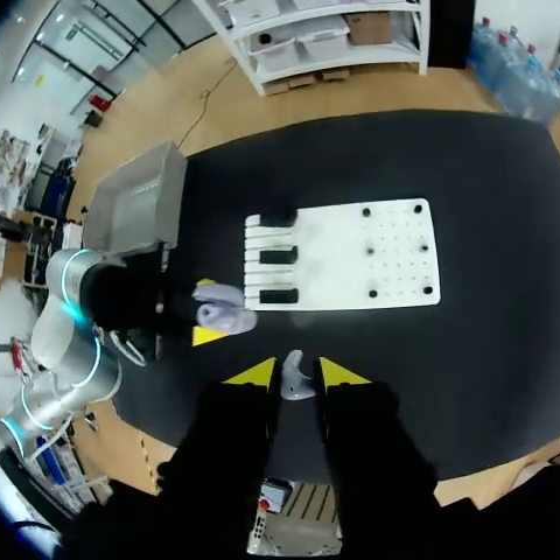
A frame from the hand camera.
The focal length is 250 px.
### 12 cm wide hole, the white board @ (366, 253) pass or not
Write 1 for yes and 0 for no.
0

### What's the range from the camera to the white board @ (366, 253) in centimetres? Leave out the unit.
34.9

